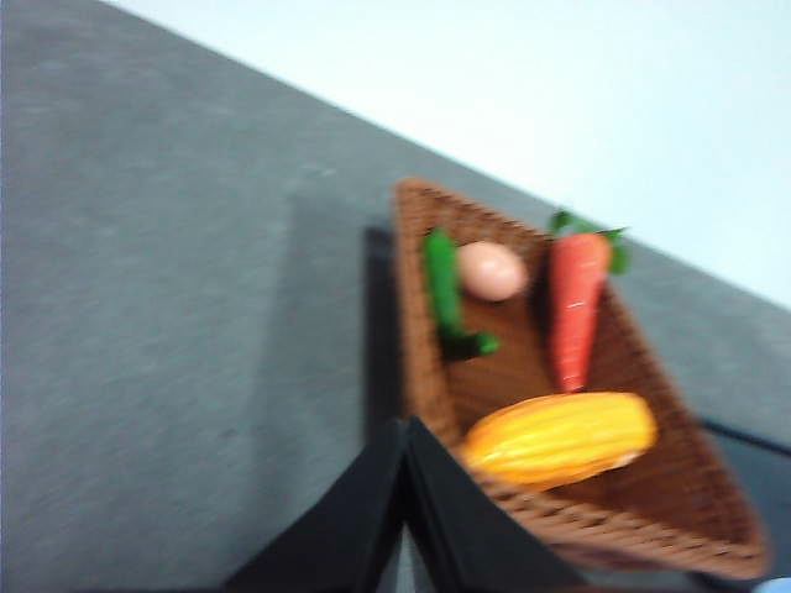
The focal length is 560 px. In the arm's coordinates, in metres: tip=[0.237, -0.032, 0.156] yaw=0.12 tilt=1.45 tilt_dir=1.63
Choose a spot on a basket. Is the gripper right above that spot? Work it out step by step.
Basket: at (693, 496)
Where the gripper would land: below the picture
Error right in the picture ~ 0.211 m
Error up in the picture ~ 0.127 m
Picture right, in the arm's axes = (cos(yaw), sin(yaw)) = (cos(0.12), sin(0.12)) = (0.993, 0.120)
Picture up, in the arm's axes = (-sin(yaw), cos(yaw)) = (-0.120, 0.993)
Move = error right * picture right + error up * picture up = 0.211 * (0.993, 0.120) + 0.127 * (-0.120, 0.993) = (0.194, 0.151) m
New position = tip + move = (0.237, -0.032) + (0.194, 0.151) = (0.431, 0.119) m
Length of the move = sqrt(0.194**2 + 0.151**2) = 0.246 m
Lined up (within 0.02 m)? 0.246 >= 0.02, so no
